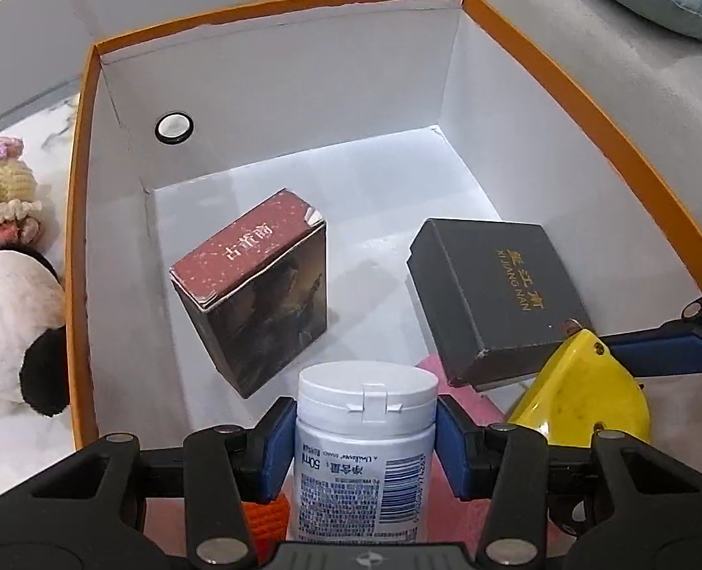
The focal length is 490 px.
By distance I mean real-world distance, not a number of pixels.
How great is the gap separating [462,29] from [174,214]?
207mm

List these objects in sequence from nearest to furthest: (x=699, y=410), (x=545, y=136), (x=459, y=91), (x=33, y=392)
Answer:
(x=699, y=410) < (x=33, y=392) < (x=545, y=136) < (x=459, y=91)

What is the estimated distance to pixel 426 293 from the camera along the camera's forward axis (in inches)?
9.15

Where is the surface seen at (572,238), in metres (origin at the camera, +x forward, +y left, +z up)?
(0.229, -0.111, 0.023)

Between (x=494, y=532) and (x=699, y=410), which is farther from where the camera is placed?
(x=699, y=410)

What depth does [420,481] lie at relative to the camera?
0.430 feet

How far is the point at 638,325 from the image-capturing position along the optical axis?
194mm

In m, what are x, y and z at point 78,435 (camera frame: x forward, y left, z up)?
(0.103, 0.067, -0.037)

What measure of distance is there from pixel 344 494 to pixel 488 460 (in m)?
0.045

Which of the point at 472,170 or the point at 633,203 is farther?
the point at 472,170

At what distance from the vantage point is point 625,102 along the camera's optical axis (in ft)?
1.601

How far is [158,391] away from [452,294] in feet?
0.430

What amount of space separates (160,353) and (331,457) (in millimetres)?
121

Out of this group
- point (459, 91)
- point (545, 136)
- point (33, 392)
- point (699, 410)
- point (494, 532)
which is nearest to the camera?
point (494, 532)

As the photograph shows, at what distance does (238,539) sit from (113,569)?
1.9cm

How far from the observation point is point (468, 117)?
29.1cm

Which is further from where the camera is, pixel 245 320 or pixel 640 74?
pixel 640 74

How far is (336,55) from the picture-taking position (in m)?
0.261

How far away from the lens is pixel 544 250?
0.774 ft

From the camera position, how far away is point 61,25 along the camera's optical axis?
3.013 ft

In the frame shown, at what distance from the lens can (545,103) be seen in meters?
0.216

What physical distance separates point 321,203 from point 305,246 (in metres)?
0.121

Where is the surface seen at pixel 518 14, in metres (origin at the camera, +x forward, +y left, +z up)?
(0.573, -0.227, 0.372)
